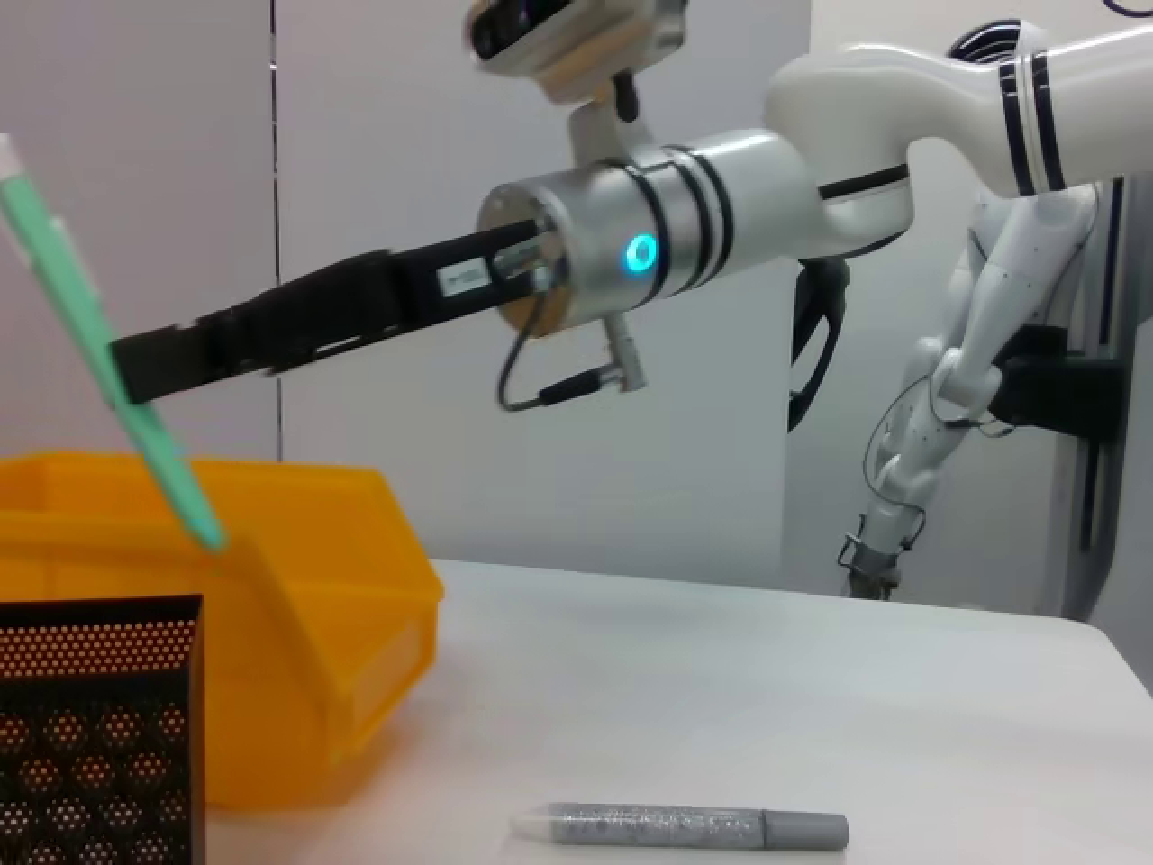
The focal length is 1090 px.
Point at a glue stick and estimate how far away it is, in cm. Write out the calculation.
Position in the image: (685, 829)
Endpoints: (514, 821), (847, 833)
Size in the image = sqrt((847 - 514)^2 + (833 - 821)^2) = 333 px
Actual size: about 13.1 cm
Distance = focal length * actual size / size in the image = 1090 * 13.1 / 333 = 42.9 cm
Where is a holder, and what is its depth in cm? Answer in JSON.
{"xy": [90, 723], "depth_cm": 30.1}
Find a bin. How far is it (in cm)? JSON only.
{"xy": [290, 611], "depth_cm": 41.8}
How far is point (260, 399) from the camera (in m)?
0.873
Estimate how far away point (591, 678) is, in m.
0.600
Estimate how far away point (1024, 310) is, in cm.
175.2
